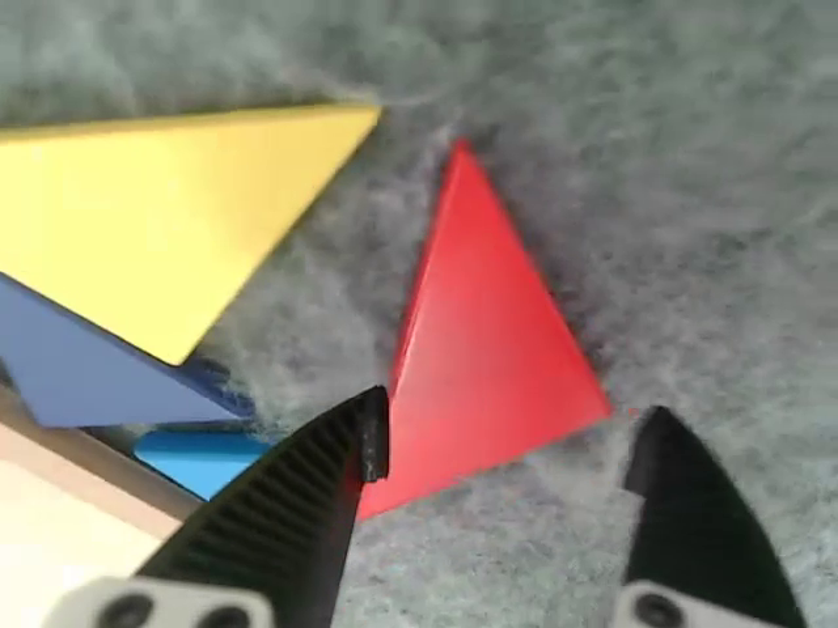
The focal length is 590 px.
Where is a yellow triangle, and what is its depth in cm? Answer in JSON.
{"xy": [138, 223], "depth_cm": 11.9}
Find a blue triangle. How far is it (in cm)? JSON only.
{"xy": [76, 376], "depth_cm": 13.8}
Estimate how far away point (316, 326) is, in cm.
13.7
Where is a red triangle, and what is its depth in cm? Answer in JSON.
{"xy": [492, 378], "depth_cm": 14.0}
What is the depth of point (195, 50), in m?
0.109
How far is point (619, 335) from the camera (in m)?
0.138
